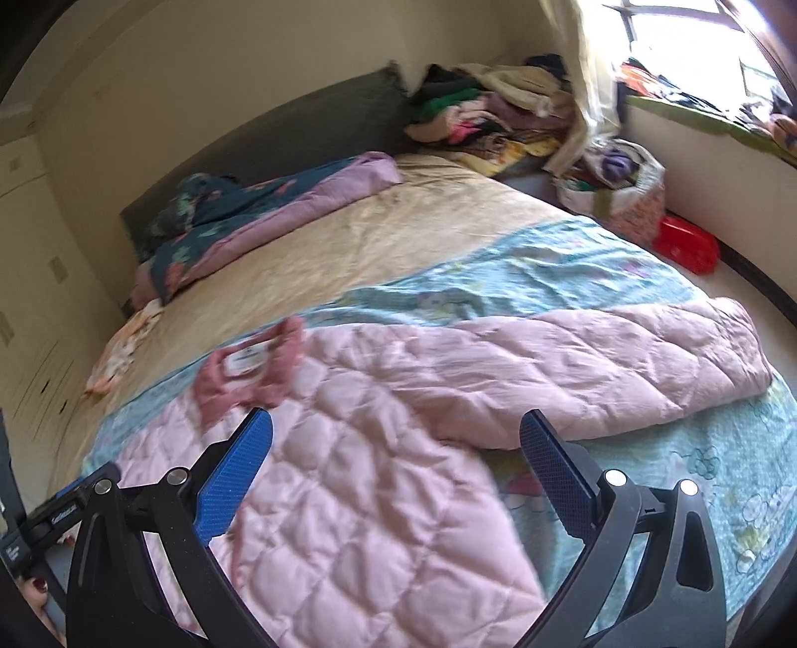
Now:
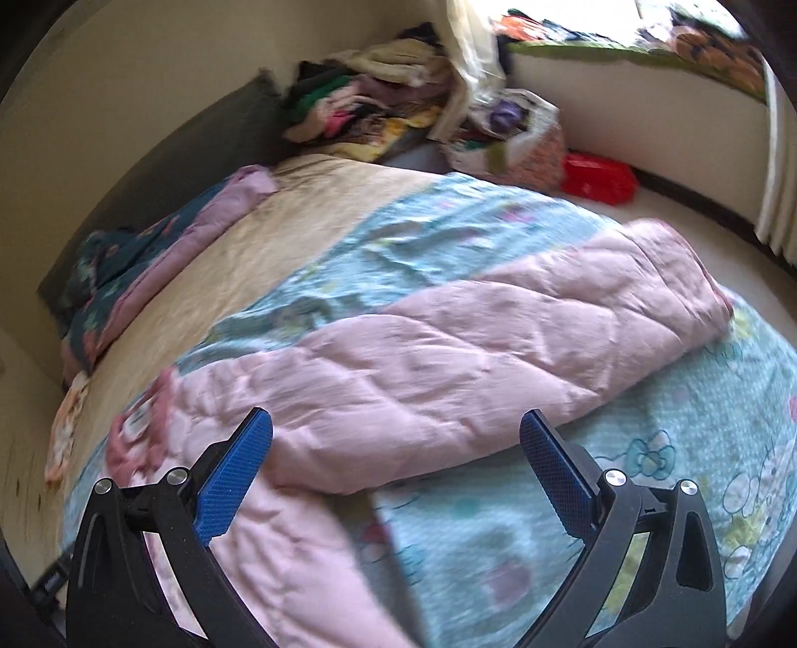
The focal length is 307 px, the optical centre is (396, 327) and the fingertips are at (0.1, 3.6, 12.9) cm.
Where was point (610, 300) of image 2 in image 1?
[696, 350]
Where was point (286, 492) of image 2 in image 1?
[448, 444]
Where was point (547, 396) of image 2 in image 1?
[654, 401]
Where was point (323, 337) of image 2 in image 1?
[485, 326]
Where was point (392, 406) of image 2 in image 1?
[554, 387]
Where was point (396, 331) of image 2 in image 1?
[552, 335]
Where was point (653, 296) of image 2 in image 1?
[723, 354]
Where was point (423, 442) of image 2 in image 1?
[578, 415]
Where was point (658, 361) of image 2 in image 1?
[719, 398]
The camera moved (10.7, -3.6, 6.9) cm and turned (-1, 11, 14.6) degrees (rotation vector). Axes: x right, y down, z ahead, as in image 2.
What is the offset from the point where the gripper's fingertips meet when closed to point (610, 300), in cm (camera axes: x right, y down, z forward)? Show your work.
Match in image 1: (696, 350)
Lens distortion: too large to triangulate
Depth by eye ≈ 19.6 cm
Right of the camera ≈ 16.7 cm
Down from the camera ≈ -2.1 cm
From the fingertips = (right, down, depth) - fingertips = (16.7, -2.1, 19.6) - (0.1, 3.6, 12.9) = (16.6, -5.7, 6.7) cm
Is that point where the fingertips would close? no
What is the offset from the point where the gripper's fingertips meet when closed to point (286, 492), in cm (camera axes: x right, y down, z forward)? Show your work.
Match in image 1: (448, 444)
Lens distortion: too large to triangulate
Depth by eye ≈ 19.8 cm
Right of the camera ≈ -8.4 cm
Down from the camera ≈ 12.5 cm
From the fingertips = (right, down, depth) - fingertips = (-8.4, 12.5, 19.8) - (0.1, 3.6, 12.9) = (-8.5, 8.9, 6.9) cm
Is that point where the fingertips would close? no
